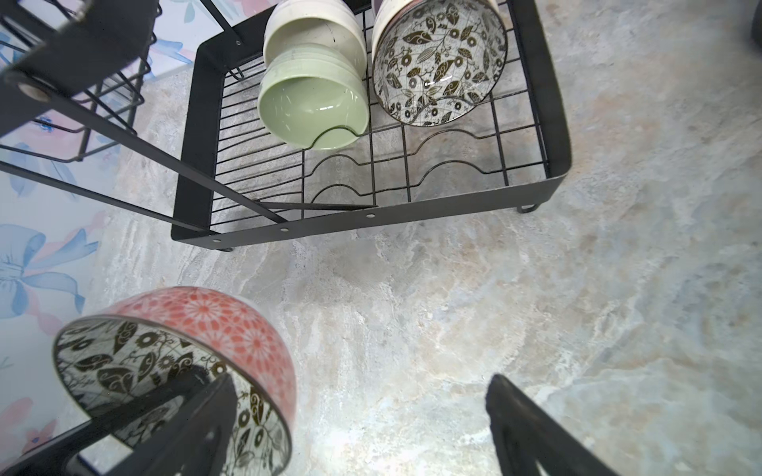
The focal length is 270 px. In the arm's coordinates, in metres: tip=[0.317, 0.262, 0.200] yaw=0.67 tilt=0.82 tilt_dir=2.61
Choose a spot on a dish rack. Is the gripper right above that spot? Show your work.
Dish rack: at (85, 70)
Spot straight below the gripper: (433, 348)
Error right in the image ≈ -0.099 m
Error up in the image ≈ 0.112 m
Image right, in the arm's axes = (cos(yaw), sin(yaw)) = (cos(0.67), sin(0.67)) = (0.784, 0.621)
Image up, in the arm's axes = (-sin(yaw), cos(yaw)) = (-0.621, 0.784)
Move = error right · image right + error up · image up = -0.099 · (0.784, 0.621) + 0.112 · (-0.621, 0.784) = (-0.147, 0.026) m
Target = tip + move = (0.317, 0.262) + (-0.147, 0.026) = (0.170, 0.288) m
Length of the move = √((-0.147)² + 0.026²) = 0.149 m
Lined up (within 0.02 m)? 0.149 ≥ 0.02, so no
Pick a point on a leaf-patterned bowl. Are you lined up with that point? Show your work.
Leaf-patterned bowl: at (443, 43)
Spot straight below the gripper: (433, 348)
Error right in the image ≈ 0.034 m
Error up in the image ≈ 0.274 m
Image right, in the arm's axes = (cos(yaw), sin(yaw)) = (cos(0.67), sin(0.67)) = (0.784, 0.621)
Image up, in the arm's axes = (-sin(yaw), cos(yaw)) = (-0.621, 0.784)
Move = error right · image right + error up · image up = 0.034 · (0.784, 0.621) + 0.274 · (-0.621, 0.784) = (-0.143, 0.236) m
Target = tip + move = (0.317, 0.262) + (-0.143, 0.236) = (0.174, 0.498) m
Length of the move = √((-0.143)² + 0.236²) = 0.276 m
Lined up (within 0.02 m)? 0.276 ≥ 0.02, so no
